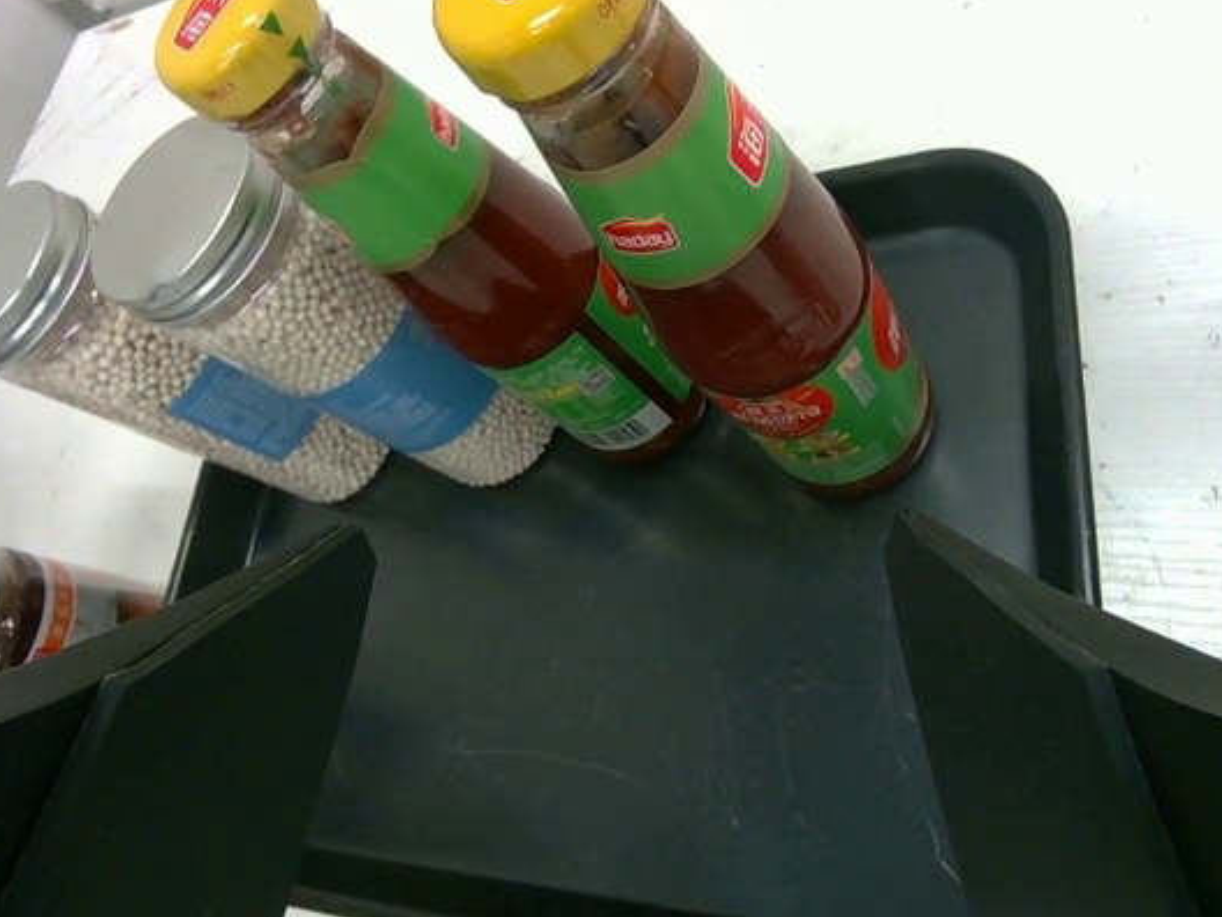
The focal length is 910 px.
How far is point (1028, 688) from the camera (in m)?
0.09
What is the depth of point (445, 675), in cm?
32.2
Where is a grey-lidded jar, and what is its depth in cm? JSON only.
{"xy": [17, 311], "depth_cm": 25.2}
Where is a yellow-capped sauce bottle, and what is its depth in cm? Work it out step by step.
Pixel: (748, 272)
Edges: (606, 259), (776, 134)
Size in the image = √((776 − 606)² + (259 − 134)²) = 211 px
True size ≈ 4.0 cm
Depth = focal length × true size / size in the image = 910 × 4.0 / 211 = 17.3 cm
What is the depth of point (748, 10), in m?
0.38
